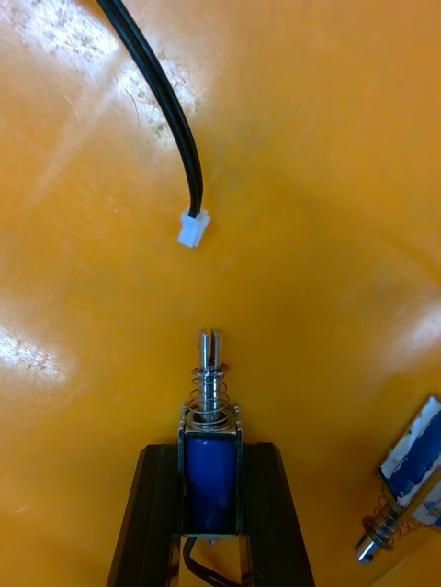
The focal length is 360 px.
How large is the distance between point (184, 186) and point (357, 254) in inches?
1.79

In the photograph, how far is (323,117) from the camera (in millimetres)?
81

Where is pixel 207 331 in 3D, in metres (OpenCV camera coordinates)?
(-0.001, 0.012, 0.095)

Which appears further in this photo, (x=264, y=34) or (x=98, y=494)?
(x=98, y=494)

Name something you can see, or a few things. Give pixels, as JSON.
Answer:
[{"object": "black cable", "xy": [163, 95]}]

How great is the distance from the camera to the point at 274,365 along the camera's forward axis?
0.320 feet

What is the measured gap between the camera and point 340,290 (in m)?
0.092

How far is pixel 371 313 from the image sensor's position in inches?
3.66

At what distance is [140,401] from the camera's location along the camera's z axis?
0.332 ft

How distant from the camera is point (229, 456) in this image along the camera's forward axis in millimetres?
91

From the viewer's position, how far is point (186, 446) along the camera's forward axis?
9.1cm

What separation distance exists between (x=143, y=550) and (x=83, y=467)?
46mm

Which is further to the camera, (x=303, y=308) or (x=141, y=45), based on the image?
(x=303, y=308)

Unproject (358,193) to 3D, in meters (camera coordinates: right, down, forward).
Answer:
(0.035, -0.021, 0.085)

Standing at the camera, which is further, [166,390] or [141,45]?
[166,390]

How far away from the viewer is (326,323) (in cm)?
9.4

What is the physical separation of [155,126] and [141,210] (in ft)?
0.063
